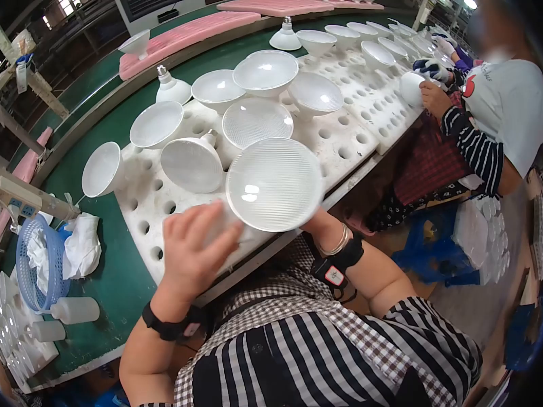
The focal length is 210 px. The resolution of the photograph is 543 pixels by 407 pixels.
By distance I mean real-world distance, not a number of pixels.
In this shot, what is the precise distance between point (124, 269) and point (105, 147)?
26.1 cm

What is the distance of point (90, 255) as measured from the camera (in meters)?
0.315

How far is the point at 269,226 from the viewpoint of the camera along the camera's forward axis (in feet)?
0.796

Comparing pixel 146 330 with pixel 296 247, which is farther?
pixel 296 247

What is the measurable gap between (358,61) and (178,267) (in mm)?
755

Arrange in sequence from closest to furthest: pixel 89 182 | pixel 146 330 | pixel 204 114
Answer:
pixel 146 330 < pixel 89 182 < pixel 204 114

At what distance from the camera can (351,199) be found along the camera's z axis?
1232 mm

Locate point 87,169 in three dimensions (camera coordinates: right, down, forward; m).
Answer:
(-0.368, -0.070, 0.293)

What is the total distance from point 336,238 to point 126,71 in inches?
29.03

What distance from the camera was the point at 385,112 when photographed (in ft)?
1.515

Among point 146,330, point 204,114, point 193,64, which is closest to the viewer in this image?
point 146,330

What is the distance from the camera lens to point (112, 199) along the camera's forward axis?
1.330ft

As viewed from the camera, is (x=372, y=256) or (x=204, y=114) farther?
(x=204, y=114)

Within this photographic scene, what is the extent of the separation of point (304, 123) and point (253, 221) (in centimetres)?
29.2

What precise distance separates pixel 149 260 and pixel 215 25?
2.469ft

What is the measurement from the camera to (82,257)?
0.992 ft

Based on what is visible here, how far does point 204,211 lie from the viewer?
24.3 cm

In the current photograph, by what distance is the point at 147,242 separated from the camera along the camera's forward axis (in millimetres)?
343

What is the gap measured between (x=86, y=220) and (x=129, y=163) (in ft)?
0.577

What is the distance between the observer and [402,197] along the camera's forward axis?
648 mm

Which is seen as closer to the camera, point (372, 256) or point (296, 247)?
point (372, 256)

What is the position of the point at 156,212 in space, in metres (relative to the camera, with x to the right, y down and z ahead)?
(-0.221, 0.019, 0.359)

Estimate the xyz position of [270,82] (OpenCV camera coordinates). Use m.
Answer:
(0.002, -0.218, 0.331)
